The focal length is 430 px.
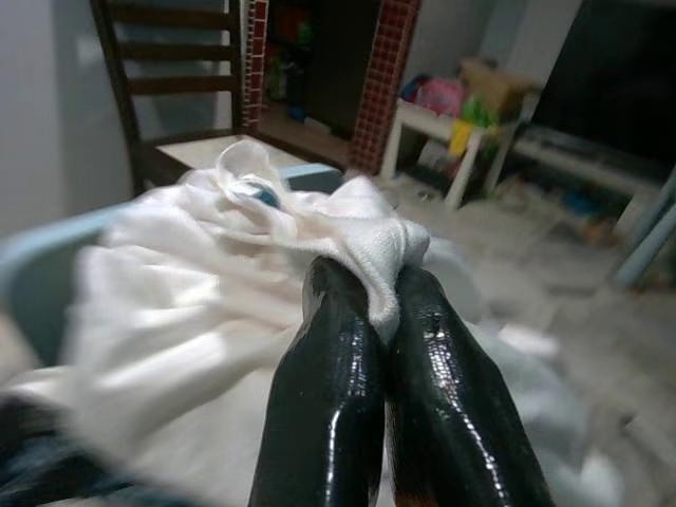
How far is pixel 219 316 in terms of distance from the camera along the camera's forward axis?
0.190 metres

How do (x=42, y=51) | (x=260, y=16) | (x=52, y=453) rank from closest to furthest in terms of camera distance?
(x=52, y=453) → (x=42, y=51) → (x=260, y=16)

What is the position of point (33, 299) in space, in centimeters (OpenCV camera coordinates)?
(-22.2, 3.4, 30.8)

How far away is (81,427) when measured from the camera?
0.577 ft

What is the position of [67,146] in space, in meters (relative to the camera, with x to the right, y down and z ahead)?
(-0.630, -0.246, 0.981)

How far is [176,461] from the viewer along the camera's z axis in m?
0.172

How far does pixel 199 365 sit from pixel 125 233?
11.4 centimetres

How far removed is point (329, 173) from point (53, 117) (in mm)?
765

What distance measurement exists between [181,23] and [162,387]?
109.0cm

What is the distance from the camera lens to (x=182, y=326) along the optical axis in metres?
0.188

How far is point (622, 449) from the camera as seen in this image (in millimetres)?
1018

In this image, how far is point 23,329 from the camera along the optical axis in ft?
1.009

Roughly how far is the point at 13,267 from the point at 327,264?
31.9 cm

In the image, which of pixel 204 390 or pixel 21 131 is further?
pixel 21 131

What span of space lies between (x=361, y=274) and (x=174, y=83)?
3.676 ft

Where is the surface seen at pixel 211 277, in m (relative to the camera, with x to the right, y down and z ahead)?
(-0.064, 0.012, 0.214)

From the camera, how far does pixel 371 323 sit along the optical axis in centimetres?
6.8

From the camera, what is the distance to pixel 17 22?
0.838 meters

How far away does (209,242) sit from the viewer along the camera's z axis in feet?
0.756

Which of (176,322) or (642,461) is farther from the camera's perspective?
(642,461)

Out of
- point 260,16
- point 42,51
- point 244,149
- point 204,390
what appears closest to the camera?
point 204,390

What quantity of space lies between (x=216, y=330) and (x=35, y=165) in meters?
1.011
